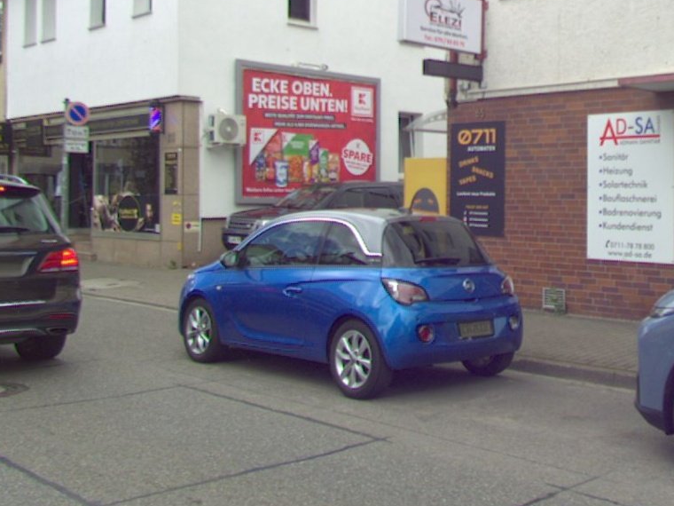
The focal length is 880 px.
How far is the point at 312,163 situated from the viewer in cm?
1938

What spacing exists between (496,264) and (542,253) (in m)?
3.57

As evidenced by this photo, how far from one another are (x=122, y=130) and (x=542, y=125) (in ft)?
36.5

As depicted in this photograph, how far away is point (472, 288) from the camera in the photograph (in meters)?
7.17

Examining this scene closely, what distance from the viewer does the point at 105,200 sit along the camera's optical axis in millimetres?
19302

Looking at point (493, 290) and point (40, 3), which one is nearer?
point (493, 290)

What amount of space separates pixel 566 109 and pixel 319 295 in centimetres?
474

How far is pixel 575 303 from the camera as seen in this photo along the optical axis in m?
10.5

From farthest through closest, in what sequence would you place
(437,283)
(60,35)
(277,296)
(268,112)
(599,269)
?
(60,35), (268,112), (599,269), (277,296), (437,283)

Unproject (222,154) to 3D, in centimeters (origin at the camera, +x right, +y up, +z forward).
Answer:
(-221, 191, 1810)

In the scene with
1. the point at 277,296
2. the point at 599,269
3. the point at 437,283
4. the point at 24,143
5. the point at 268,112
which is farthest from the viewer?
the point at 24,143

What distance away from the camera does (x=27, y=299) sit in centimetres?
731

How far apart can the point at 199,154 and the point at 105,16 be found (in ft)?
13.9

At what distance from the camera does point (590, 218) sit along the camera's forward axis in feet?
33.9

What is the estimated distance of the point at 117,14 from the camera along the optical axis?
63.1 ft

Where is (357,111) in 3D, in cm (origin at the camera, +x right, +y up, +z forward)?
(48, 311, 2005)

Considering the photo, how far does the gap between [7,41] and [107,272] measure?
60.6ft

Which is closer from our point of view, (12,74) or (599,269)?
(599,269)

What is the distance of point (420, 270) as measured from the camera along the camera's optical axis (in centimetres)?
698

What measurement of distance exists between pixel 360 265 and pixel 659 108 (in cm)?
444

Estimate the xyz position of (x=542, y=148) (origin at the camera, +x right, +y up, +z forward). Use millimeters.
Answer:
(2580, 1258, 10846)

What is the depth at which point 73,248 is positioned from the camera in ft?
24.4
